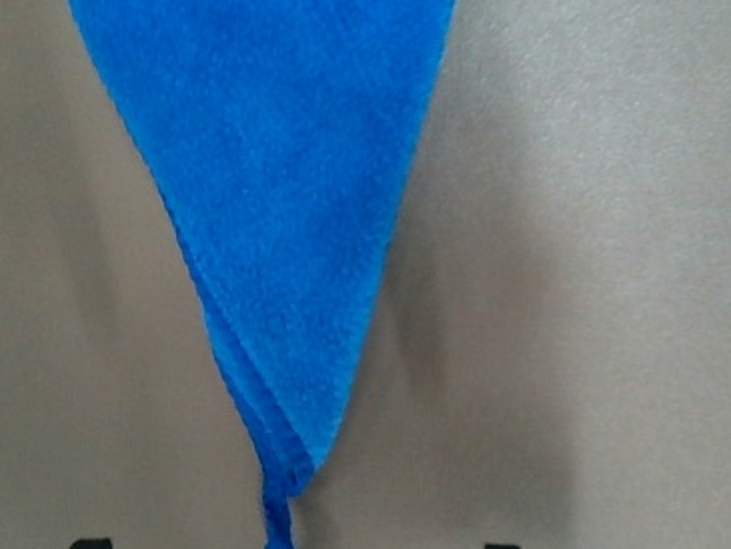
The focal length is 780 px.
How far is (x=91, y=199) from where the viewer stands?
0.193m

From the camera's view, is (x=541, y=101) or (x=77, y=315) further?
(x=77, y=315)

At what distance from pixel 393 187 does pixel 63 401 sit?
4.09 inches

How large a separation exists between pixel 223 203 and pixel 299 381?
0.045 meters

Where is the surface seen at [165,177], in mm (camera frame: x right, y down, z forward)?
(-46, -22, 180)

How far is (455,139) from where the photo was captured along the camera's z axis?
7.07 inches

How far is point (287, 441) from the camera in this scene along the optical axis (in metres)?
0.187

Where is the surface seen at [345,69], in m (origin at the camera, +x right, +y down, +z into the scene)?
(-0.004, -0.044, 0.169)

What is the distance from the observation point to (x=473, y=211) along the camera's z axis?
18.1 centimetres

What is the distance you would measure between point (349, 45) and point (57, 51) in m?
0.075

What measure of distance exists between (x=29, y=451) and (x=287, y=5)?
133 millimetres

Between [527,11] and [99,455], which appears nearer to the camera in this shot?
[527,11]

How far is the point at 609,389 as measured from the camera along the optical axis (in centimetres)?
18.2

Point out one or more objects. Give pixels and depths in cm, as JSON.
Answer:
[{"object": "towel", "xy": [281, 109], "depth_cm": 17.2}]

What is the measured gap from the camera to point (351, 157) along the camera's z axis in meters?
0.172

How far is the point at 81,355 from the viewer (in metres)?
0.198

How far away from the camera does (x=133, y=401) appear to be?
0.198 meters
